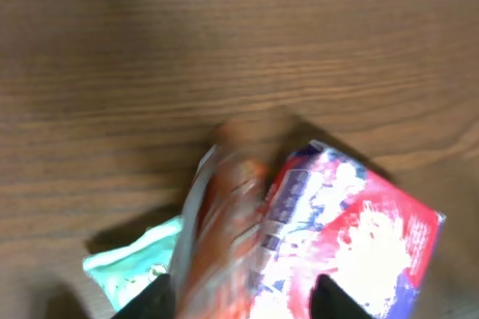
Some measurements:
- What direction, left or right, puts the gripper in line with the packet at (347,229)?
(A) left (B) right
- (B) right
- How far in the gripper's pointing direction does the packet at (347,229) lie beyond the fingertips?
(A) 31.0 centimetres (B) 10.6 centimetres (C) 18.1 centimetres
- (B) 10.6 centimetres
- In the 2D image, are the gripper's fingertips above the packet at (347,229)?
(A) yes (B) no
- (B) no
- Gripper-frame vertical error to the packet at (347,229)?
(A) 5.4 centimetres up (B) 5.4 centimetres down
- (B) 5.4 centimetres down
